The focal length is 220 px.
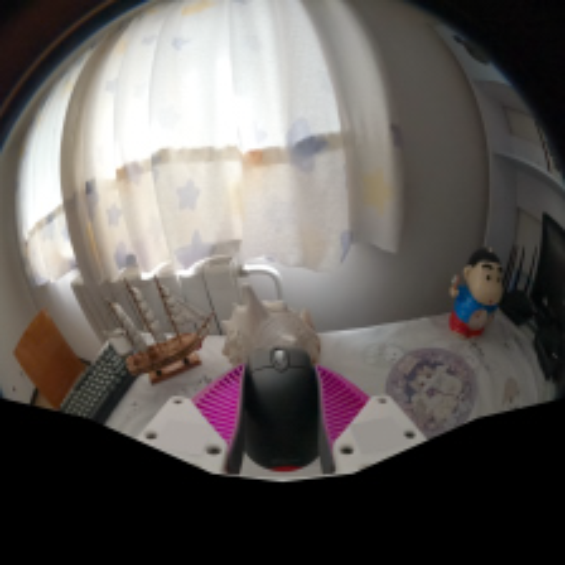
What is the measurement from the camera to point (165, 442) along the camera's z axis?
0.190 ft

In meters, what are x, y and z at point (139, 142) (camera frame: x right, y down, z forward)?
(-0.412, -0.401, 0.431)

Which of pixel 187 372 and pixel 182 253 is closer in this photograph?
pixel 187 372

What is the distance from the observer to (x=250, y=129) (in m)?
0.414

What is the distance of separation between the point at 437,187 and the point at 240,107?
0.606 meters

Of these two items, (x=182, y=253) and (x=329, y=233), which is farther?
(x=182, y=253)

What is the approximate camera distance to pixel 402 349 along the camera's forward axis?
427mm

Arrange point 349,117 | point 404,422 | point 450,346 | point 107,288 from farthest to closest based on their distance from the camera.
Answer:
1. point 107,288
2. point 349,117
3. point 450,346
4. point 404,422

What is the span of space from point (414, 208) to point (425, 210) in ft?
0.138

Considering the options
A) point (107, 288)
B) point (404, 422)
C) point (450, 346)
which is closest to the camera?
point (404, 422)

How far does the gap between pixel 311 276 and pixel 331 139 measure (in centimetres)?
41.1

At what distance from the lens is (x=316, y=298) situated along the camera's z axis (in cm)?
73.3

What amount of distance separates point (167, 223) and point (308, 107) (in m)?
0.456

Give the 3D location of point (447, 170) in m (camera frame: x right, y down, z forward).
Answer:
(0.524, -0.354, 0.476)

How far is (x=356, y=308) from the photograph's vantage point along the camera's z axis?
0.754 metres

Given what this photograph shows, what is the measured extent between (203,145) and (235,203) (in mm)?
202

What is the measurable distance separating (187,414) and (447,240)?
2.745 ft

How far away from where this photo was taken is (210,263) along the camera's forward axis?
63.2cm

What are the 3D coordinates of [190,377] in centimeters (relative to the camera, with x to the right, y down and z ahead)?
(-19.5, 20.2, 40.6)

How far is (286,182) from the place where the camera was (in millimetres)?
489

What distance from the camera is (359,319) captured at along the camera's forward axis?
776 millimetres

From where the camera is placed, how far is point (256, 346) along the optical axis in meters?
0.343
